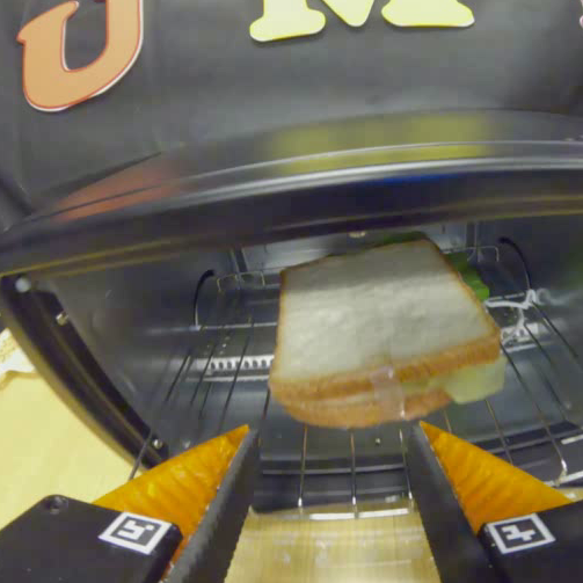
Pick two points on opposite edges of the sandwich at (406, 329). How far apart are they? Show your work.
Real span ≈ 9.3 cm
Edge pixels: (275, 358), (487, 312)
Span in pixels = √((487 − 275)² + (358 − 312)²) = 217 px
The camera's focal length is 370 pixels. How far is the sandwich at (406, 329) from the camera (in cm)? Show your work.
Distance = focal length × real span ÷ span in pixels = 370 × 9.3 ÷ 217 = 15.9 cm
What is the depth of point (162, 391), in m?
0.186
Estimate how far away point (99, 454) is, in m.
0.205
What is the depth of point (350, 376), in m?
0.138
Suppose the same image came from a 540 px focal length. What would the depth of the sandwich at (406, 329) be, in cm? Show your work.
Distance = focal length × real span ÷ span in pixels = 540 × 9.3 ÷ 217 = 23.1 cm
